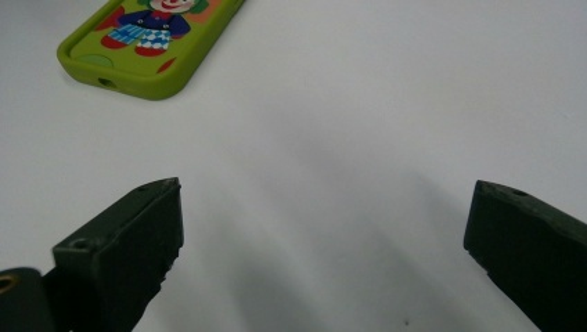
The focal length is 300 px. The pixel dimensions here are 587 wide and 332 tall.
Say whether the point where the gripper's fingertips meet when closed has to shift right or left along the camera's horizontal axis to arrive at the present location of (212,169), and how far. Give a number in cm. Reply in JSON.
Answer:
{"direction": "left", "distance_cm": 4.6}

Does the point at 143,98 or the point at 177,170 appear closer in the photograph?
the point at 177,170

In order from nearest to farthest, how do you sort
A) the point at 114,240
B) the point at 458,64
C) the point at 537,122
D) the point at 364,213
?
the point at 114,240
the point at 364,213
the point at 537,122
the point at 458,64

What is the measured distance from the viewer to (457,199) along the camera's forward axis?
127 millimetres

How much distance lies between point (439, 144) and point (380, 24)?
94 millimetres

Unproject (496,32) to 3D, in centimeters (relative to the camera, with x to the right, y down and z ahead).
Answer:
(12.4, -8.2, 18.1)

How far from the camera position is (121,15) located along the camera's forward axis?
186 mm

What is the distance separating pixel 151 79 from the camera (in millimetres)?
154

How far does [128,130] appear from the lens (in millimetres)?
153

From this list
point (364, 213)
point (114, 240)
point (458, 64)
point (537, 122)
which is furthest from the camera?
point (458, 64)

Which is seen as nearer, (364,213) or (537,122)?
(364,213)

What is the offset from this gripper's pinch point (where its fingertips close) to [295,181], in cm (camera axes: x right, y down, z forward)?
(-0.8, -0.1, 2.2)

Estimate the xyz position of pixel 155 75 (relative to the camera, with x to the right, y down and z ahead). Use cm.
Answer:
(-7.1, -4.7, 15.5)

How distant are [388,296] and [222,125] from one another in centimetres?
10.8

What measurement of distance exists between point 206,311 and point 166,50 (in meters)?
0.137

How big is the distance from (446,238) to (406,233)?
0.016 metres

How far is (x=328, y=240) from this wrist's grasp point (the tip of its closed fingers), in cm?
2.4

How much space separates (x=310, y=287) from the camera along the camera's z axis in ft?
0.368

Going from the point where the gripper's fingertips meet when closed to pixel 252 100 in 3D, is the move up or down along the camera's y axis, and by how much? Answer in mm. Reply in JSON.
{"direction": "up", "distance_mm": 44}

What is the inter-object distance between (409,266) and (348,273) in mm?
24

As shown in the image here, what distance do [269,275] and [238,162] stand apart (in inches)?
2.11

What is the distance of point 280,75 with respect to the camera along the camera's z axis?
0.169m

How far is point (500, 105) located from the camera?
0.500 feet

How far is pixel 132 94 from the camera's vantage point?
16.3 cm

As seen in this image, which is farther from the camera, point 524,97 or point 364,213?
point 524,97

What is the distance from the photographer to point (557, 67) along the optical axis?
0.540 feet

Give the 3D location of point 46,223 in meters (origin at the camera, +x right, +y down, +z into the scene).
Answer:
(-0.107, 0.025, 0.129)
